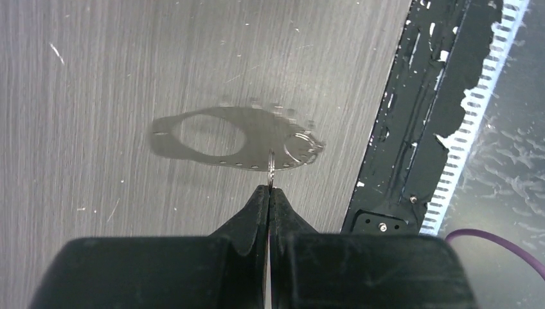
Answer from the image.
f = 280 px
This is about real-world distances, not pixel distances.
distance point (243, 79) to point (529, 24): 33.0 centimeters
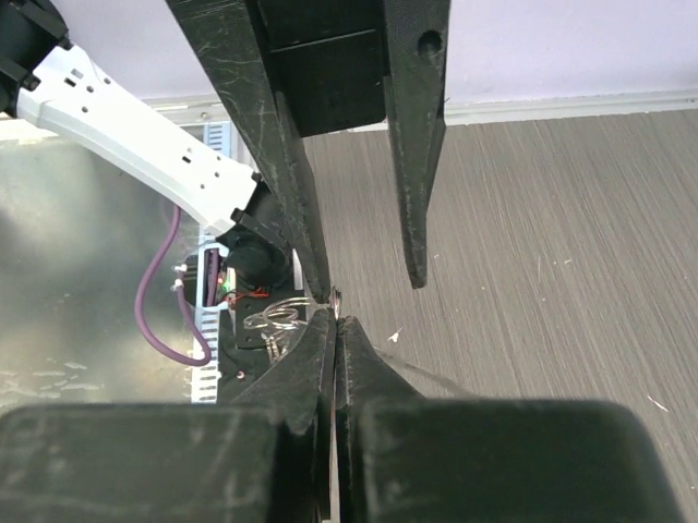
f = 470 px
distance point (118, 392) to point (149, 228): 21.2 centimeters
